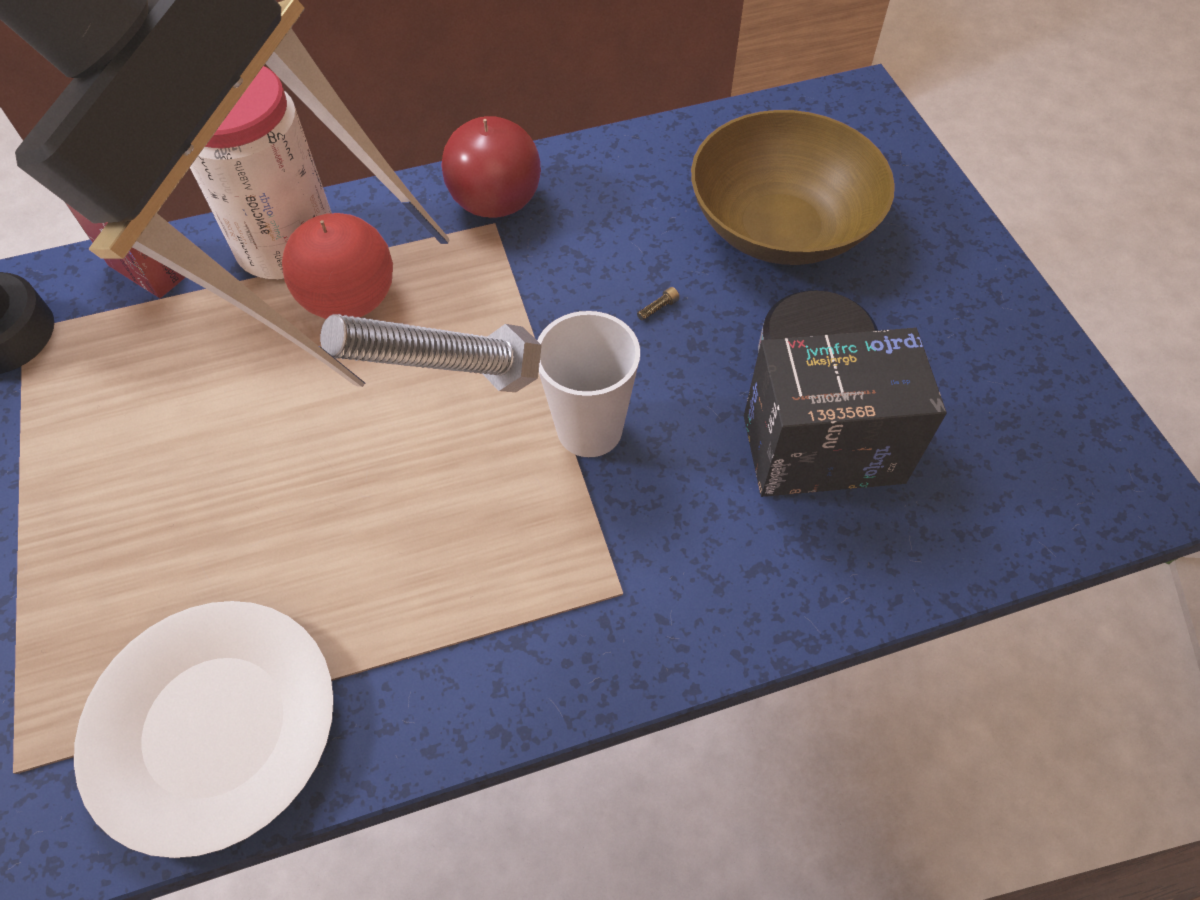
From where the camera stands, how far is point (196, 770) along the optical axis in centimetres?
53.6

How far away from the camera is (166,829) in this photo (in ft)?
1.678

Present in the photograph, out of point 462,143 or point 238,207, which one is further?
point 462,143

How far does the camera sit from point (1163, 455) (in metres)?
0.651

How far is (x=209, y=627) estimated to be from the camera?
0.573 meters

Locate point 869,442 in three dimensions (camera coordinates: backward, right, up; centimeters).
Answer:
(-58.4, 17.2, 0.5)

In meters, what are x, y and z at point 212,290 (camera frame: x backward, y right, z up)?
(-0.366, -0.155, 0.064)

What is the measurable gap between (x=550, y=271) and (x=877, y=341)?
0.278 metres

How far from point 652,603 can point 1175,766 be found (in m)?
1.269

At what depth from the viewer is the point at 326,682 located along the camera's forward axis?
0.550 metres

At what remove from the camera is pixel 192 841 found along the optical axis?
1.661ft

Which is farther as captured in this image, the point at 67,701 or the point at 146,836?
the point at 67,701

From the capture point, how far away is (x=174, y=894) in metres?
1.348

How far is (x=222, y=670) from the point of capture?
1.860 ft

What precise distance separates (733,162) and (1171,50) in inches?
87.35

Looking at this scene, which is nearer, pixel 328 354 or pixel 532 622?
pixel 328 354

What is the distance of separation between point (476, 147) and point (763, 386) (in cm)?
30.3
